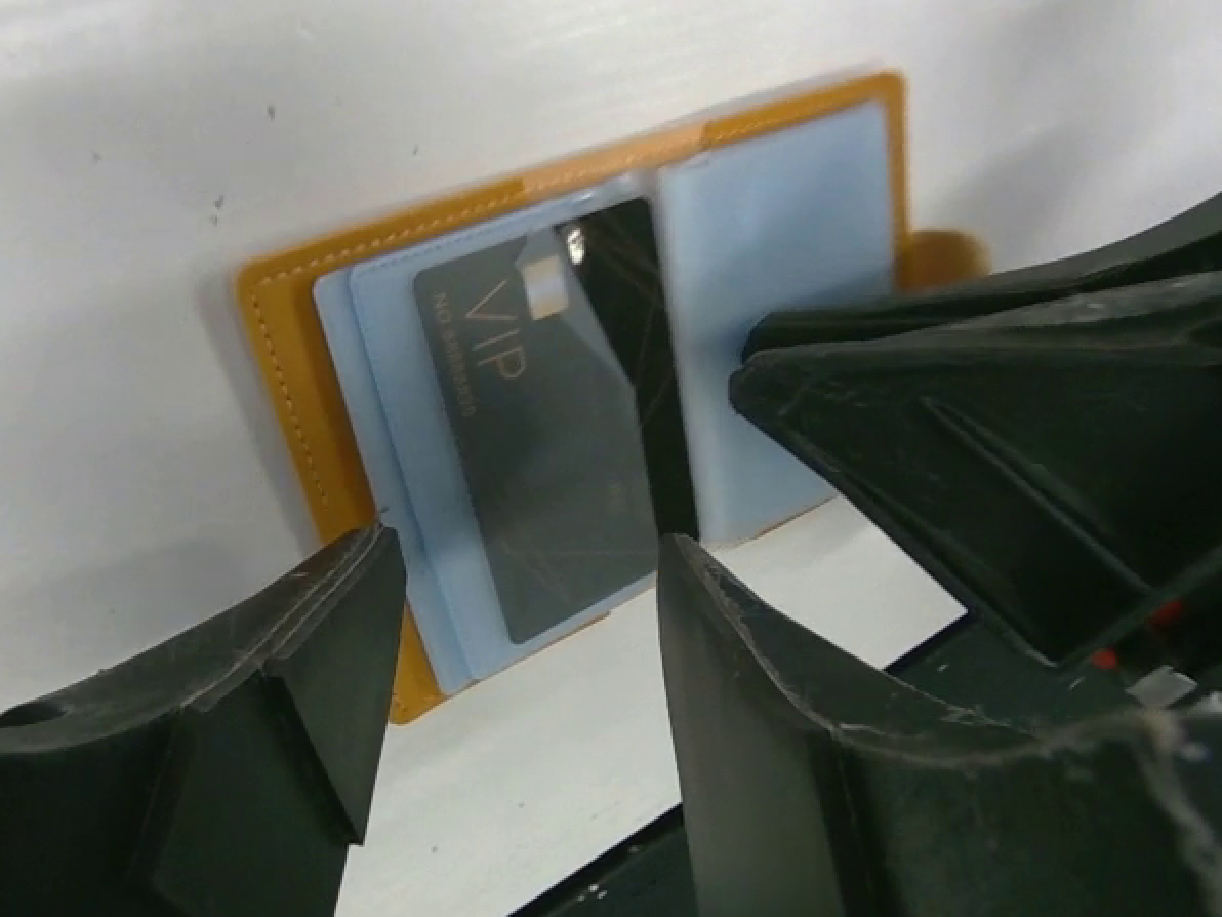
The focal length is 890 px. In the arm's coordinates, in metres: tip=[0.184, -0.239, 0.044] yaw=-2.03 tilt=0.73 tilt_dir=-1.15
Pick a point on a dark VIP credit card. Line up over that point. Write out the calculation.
Dark VIP credit card: pixel (525, 366)
Spot straight below the gripper: (444, 479)
Offset right in the picture ≈ 0.019 m
Offset up in the picture ≈ 0.020 m
Picture right, in the arm's axes = (cos(yaw), sin(yaw)) = (cos(-2.03), sin(-2.03)) = (-0.443, -0.896)
Picture up, in the arm's axes = (-sin(yaw), cos(yaw)) = (0.896, -0.443)
Move = offset right × picture right + offset up × picture up = 0.019 × (-0.443, -0.896) + 0.020 × (0.896, -0.443) = (0.010, -0.026) m
Goal = tip + move = (0.184, -0.239) + (0.010, -0.026) = (0.194, -0.265) m
Length of the move = √(0.010² + (-0.026)²) = 0.028 m
Lined up before the move (within 0.02 m)? 0.028 ≥ 0.02, so no
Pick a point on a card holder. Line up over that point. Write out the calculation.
Card holder: pixel (597, 269)
Spot straight below the gripper: (444, 479)
Offset right in the picture ≈ 0.036 m
Offset up in the picture ≈ 0.038 m
Picture right, in the arm's axes = (cos(yaw), sin(yaw)) = (cos(-2.03), sin(-2.03)) = (-0.443, -0.896)
Picture up, in the arm's axes = (-sin(yaw), cos(yaw)) = (0.896, -0.443)
Move = offset right × picture right + offset up × picture up = 0.036 × (-0.443, -0.896) + 0.038 × (0.896, -0.443) = (0.018, -0.049) m
Goal = tip + move = (0.184, -0.239) + (0.018, -0.049) = (0.202, -0.288) m
Length of the move = √(0.018² + (-0.049)²) = 0.052 m
Lined up before the move (within 0.02 m)? 0.052 ≥ 0.02, so no
